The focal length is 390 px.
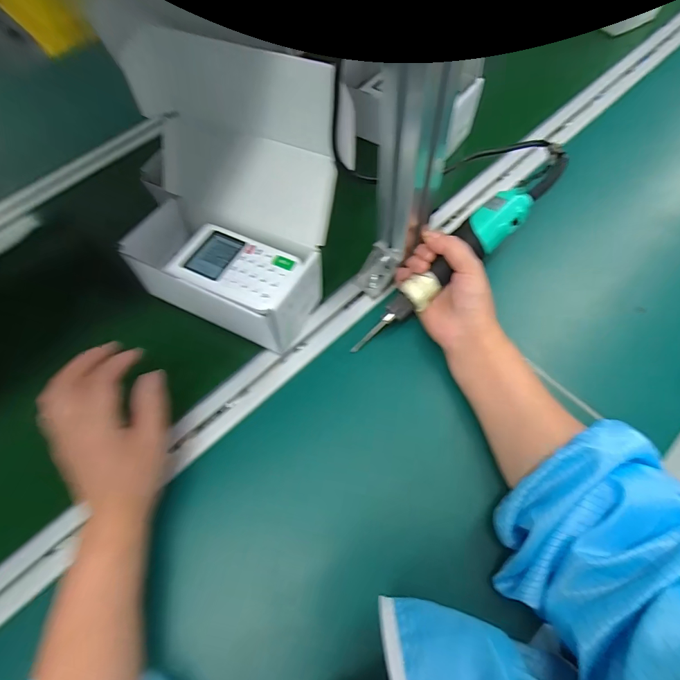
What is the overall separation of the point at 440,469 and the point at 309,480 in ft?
0.428

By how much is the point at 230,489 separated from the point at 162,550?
0.072 meters

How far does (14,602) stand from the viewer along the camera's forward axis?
1.178 feet

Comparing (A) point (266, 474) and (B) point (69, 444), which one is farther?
(A) point (266, 474)

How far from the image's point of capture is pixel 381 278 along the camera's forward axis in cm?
44.0

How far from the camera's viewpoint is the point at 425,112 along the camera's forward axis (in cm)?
26.7

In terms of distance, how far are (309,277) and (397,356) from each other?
12.3cm

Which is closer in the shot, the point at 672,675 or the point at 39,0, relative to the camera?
the point at 672,675

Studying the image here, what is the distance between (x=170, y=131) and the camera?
37.3cm

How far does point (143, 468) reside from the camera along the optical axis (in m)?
0.332

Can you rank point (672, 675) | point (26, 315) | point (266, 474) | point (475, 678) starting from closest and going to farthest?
point (672, 675) → point (475, 678) → point (266, 474) → point (26, 315)

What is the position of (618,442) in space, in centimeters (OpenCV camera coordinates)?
(19.6, 7.2, 27.4)

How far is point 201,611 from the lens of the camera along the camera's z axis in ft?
1.088

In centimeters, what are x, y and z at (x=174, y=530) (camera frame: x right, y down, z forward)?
(-14.6, 16.7, 34.2)

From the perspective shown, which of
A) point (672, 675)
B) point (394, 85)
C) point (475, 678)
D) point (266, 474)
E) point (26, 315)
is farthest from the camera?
point (26, 315)

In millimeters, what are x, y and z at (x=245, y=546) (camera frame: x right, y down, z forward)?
(-88, 193, 363)

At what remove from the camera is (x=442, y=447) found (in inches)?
15.25

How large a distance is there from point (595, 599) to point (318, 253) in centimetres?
34.2

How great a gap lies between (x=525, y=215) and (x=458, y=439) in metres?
0.226

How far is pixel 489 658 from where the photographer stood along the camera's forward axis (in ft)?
0.690

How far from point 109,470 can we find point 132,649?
0.452 ft

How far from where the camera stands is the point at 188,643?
12.59 inches

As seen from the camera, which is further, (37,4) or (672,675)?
(37,4)
